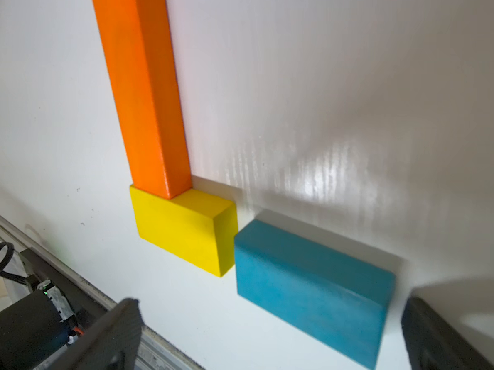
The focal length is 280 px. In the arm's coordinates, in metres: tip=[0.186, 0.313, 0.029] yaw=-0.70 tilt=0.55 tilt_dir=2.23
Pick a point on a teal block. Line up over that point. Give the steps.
Teal block: at (310, 289)
Where the gripper would land: (283, 297)
Gap right in the image ≈ 0.010 m
Gap up in the image ≈ 0.008 m
Image right, in the arm's axes = (cos(yaw), sin(yaw)) = (cos(-0.70), sin(-0.70)) = (0.765, -0.644)
Image up, in the arm's axes = (-sin(yaw), cos(yaw)) = (0.644, 0.765)
Move = gap right × image right + gap up × image up = 0.010 × (0.765, -0.644) + 0.008 × (0.644, 0.765) = (0.013, 0.000) m
Goal = tip + move = (0.186, 0.313) + (0.013, 0.000) = (0.199, 0.313) m
Length of the move = √(0.013² + 0.000²) = 0.013 m
Already lined up (within 0.02 m)? 0.013 < 0.02, so yes
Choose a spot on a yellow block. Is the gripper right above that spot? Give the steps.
Yellow block: at (184, 229)
Where the gripper would land: (283, 297)
Gap right in the image ≈ -0.053 m
Gap up in the image ≈ 0.008 m
Image right, in the arm's axes = (cos(yaw), sin(yaw)) = (cos(-0.70), sin(-0.70)) = (0.765, -0.644)
Image up, in the arm's axes = (-sin(yaw), cos(yaw)) = (0.644, 0.765)
Move = gap right × image right + gap up × image up = -0.053 × (0.765, -0.644) + 0.008 × (0.644, 0.765) = (-0.035, 0.040) m
Goal = tip + move = (0.186, 0.313) + (-0.035, 0.040) = (0.151, 0.353) m
Length of the move = √((-0.035)² + 0.040²) = 0.053 m
Lined up (within 0.02 m)? 0.053 ≥ 0.02, so no
